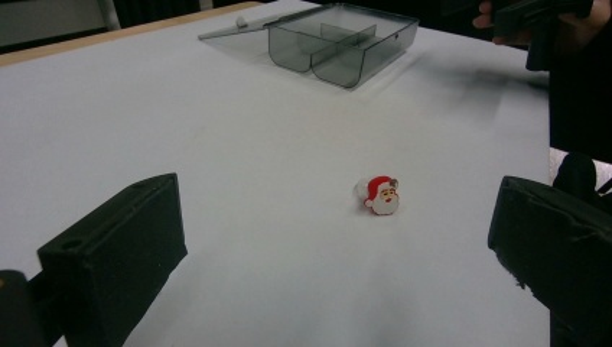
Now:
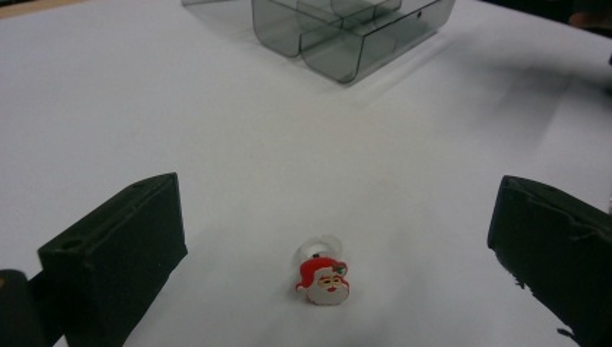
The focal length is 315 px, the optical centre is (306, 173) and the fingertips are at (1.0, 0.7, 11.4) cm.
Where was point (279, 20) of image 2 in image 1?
[287, 46]
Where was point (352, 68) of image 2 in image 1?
[355, 75]
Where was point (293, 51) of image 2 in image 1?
[305, 67]
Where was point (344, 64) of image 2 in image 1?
[346, 74]
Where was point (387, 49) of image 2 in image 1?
[376, 63]
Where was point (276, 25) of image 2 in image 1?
[285, 50]
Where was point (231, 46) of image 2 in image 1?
[251, 67]
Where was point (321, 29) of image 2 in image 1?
[322, 51]
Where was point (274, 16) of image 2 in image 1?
[285, 42]
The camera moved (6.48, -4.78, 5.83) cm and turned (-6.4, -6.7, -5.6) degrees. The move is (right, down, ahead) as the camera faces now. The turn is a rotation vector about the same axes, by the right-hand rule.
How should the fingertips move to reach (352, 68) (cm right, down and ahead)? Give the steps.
In image 1: (355, 75)
Lens distortion: small
With the camera's turn undone = (355, 75) rotated by (6.4, 6.7, 5.6) degrees = (408, 39)
Parallax in x = 408 - 352 = 56 px
Pixels from centre = 408 - 306 = 102 px
Depth = (focal length * move right - pixels from centre * move ahead) / parallax = (315 * 6.48 - 102 * 5.83) / 56 = (2041.2 - 594.66) / 56 = 1446.54 / 56 = 25.8 cm
Right of the camera = (x - centre x) * depth / focal length = (352 - 306) * 25.8 / 315 = 3.8 cm
Down from the camera = (y - centre y) * depth / focal length = (68 - 173) * 25.8 / 315 = -8.6 cm
From the fingertips = (right, down, depth) - fingertips = (3.8, -8.6, 25.8) - (1.0, 0.7, 11.4) = (2.8, -9.3, 14.4) cm
Would the fingertips close on that exact spot? no
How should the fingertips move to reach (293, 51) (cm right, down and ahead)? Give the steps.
In image 1: (305, 67)
Lens distortion: small
With the camera's turn undone = (305, 67) rotated by (6.4, 6.7, 5.6) degrees = (356, 27)
Parallax in x = 356 - 293 = 63 px
Pixels from centre = 356 - 306 = 50 px
Depth = (focal length * move right - pixels from centre * move ahead) / parallax = (315 * 6.48 - 50 * 5.83) / 63 = (2041.2 - 291.5) / 63 = 1749.7 / 63 = 27.8 cm
Right of the camera = (x - centre x) * depth / focal length = (293 - 306) * 27.8 / 315 = -1.1 cm
Down from the camera = (y - centre y) * depth / focal length = (51 - 173) * 27.8 / 315 = -10.8 cm
From the fingertips = (right, down, depth) - fingertips = (-1.1, -10.8, 27.8) - (1.0, 0.7, 11.4) = (-2.1, -11.5, 16.4) cm
Would the fingertips close on that exact spot? no
